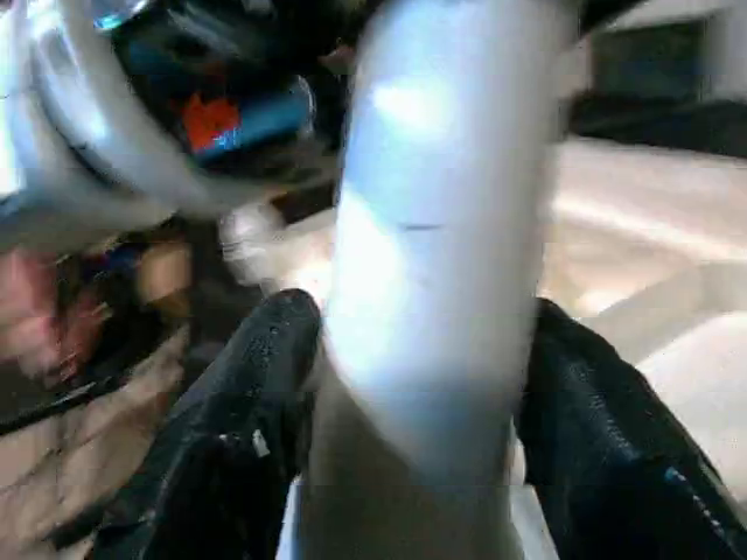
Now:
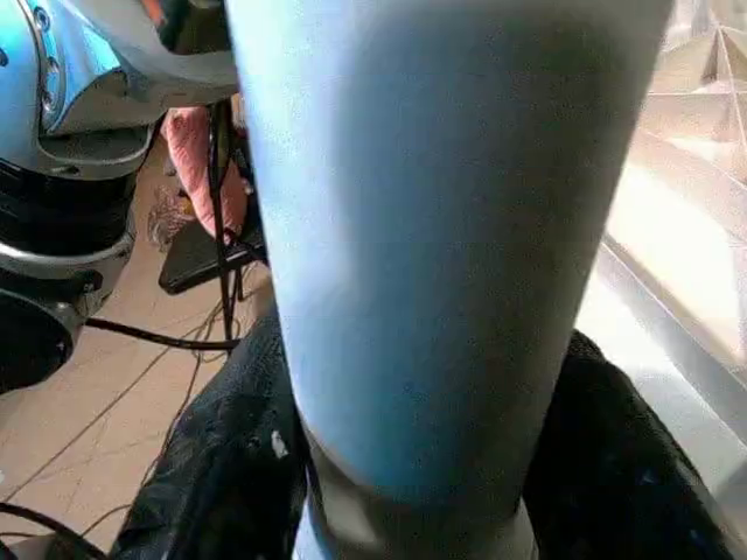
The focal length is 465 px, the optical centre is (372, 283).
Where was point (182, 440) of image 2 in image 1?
on the gripper
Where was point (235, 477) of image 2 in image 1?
on the gripper
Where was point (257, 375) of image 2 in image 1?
on the gripper
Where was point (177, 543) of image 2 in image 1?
on the gripper
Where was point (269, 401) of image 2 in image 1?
on the gripper
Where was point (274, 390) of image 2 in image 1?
on the gripper
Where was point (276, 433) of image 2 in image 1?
on the gripper
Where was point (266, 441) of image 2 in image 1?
on the gripper
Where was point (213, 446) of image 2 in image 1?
on the gripper
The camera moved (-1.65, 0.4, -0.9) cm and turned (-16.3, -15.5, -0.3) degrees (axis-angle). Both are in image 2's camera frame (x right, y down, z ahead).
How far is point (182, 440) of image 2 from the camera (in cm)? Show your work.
Match in image 1: it moves with the camera, so can't triangulate
Depth by eye ≈ 6.4 cm
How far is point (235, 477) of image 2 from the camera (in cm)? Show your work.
Match in image 1: it moves with the camera, so can't triangulate
Depth by eye ≈ 6.0 cm
